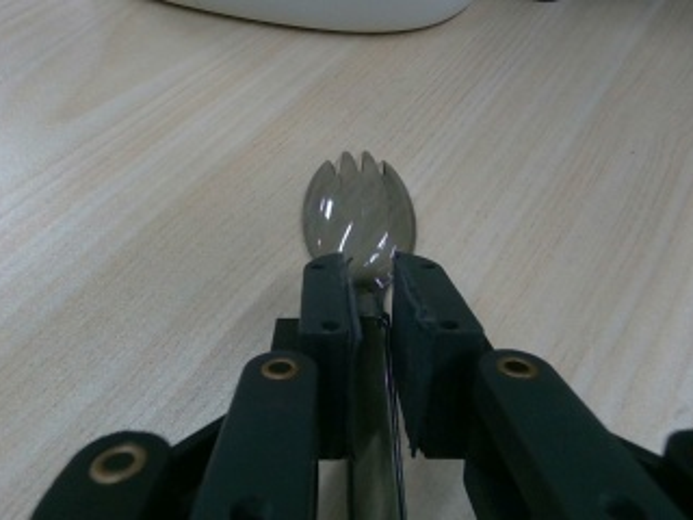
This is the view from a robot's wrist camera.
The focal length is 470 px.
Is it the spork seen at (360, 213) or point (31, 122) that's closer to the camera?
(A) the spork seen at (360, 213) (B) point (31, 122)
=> (A) the spork seen at (360, 213)
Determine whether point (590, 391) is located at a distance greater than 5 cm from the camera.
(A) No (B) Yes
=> (B) Yes
